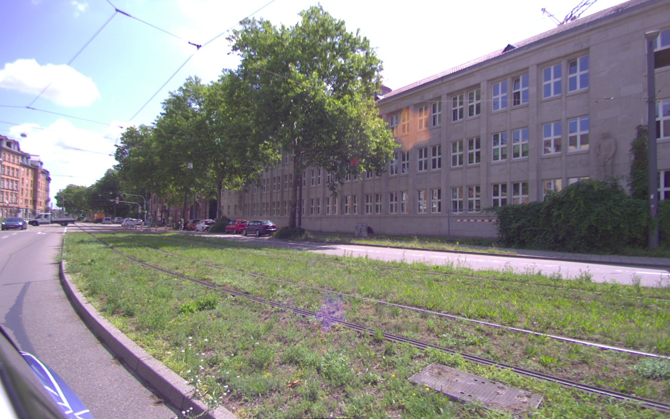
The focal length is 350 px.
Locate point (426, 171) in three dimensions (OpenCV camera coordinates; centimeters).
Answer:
(816, -303, 2932)

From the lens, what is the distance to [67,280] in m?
7.43

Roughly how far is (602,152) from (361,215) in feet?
65.9

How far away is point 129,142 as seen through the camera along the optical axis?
212 feet

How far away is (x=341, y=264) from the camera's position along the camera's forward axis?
10899 mm

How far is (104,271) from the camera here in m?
8.31

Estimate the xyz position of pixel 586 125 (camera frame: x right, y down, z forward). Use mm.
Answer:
(16709, -5218, 22657)

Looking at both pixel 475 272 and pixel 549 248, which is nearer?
pixel 475 272

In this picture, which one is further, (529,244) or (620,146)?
(620,146)

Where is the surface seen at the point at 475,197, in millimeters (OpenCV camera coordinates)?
(10731, -800, 25720)

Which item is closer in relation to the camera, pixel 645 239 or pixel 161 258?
pixel 161 258

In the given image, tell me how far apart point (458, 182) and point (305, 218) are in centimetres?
2102

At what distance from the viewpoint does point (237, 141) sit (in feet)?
75.4

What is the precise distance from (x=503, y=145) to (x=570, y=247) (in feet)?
34.8

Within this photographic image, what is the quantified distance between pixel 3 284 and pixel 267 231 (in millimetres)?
22563

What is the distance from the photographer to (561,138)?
2134cm

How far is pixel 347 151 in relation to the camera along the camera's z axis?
2051cm

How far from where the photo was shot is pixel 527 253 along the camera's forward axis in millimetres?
15709

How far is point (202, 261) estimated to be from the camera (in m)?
10.7

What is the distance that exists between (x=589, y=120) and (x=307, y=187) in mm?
29204

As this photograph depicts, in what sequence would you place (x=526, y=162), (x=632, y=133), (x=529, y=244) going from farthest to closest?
(x=526, y=162) → (x=632, y=133) → (x=529, y=244)

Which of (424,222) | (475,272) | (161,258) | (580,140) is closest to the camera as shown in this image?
(475,272)

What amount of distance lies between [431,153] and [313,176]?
1738 centimetres
